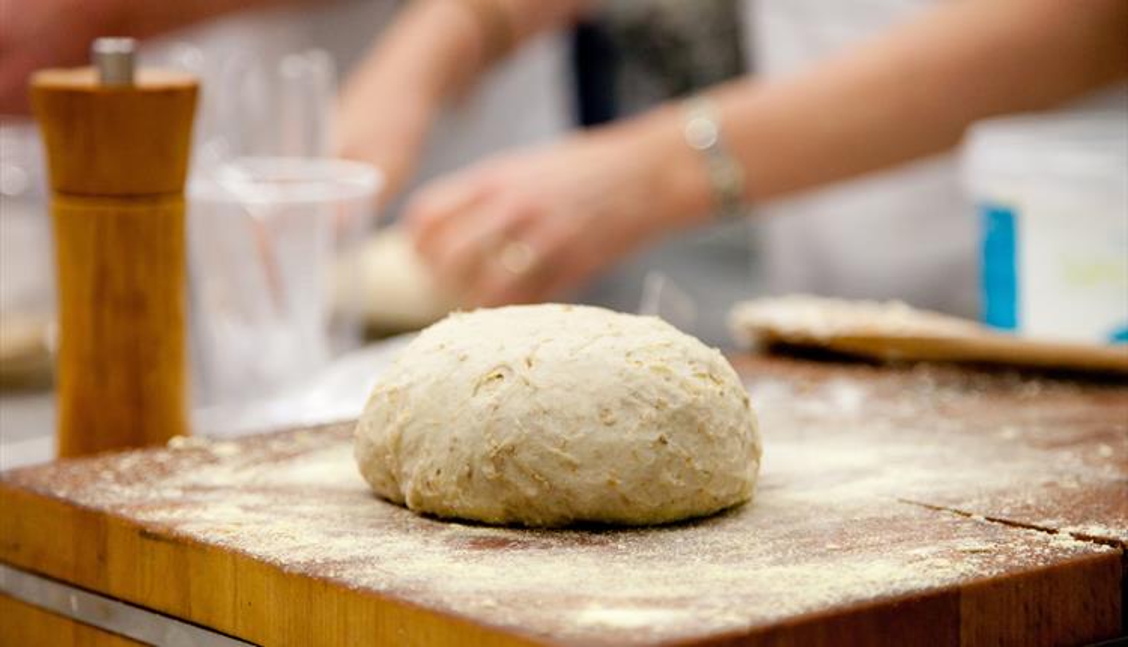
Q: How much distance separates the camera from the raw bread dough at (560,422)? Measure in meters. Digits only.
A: 1.12
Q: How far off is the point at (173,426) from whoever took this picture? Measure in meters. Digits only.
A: 1.28
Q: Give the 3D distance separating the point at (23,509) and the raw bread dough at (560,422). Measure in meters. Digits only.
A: 0.25
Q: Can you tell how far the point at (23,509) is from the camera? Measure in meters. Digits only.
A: 1.17
